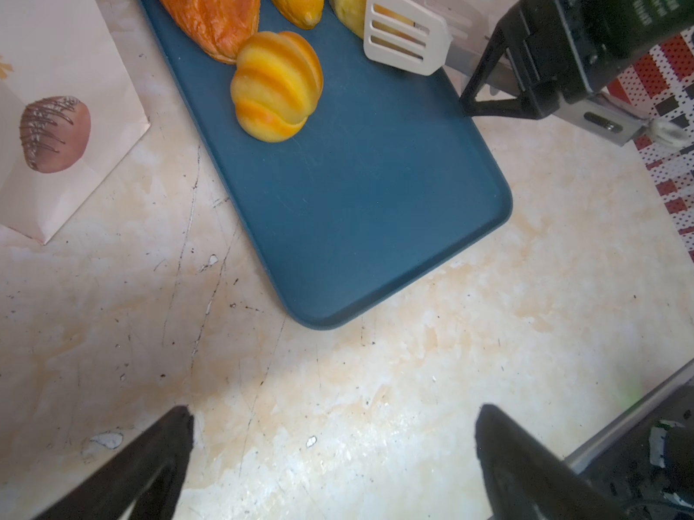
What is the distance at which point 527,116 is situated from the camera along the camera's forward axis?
20.8 centimetres

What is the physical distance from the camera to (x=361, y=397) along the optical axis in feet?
0.750

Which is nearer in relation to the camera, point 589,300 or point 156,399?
point 156,399

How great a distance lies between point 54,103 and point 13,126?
2.3 cm

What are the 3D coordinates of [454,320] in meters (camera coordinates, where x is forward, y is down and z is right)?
(0.274, 0.052, 0.098)

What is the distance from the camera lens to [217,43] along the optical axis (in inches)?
8.99

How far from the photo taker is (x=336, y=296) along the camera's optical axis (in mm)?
237

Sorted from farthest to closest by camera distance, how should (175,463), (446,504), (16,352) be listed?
(446,504) → (16,352) → (175,463)

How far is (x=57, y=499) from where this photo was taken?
0.518 ft

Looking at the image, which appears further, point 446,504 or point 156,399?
point 446,504

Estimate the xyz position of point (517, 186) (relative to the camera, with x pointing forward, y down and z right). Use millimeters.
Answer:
(345, -79, 195)

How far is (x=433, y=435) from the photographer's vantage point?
242 mm

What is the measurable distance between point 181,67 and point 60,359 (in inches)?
8.63

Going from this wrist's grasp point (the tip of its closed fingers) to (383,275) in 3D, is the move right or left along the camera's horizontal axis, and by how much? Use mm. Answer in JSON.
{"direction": "right", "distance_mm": 36}

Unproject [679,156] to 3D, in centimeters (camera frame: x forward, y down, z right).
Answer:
(46.9, -14.9, 50.7)

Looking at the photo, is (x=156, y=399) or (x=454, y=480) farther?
(x=454, y=480)

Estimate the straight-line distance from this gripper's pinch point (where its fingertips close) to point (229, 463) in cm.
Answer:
14.0

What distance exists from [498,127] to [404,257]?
0.707 feet

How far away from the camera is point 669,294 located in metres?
0.395

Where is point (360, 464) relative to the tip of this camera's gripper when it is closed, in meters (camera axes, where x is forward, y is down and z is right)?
(0.123, 0.090, 0.015)

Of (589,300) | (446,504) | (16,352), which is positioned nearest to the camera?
(16,352)

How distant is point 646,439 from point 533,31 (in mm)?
363

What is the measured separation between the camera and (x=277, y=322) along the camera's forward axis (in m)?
0.220

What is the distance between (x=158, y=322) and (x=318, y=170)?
16.4cm

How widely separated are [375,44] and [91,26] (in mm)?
217

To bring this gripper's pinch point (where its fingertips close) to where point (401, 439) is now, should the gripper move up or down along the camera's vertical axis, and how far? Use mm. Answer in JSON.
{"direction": "down", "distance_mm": 81}

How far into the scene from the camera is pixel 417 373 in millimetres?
250
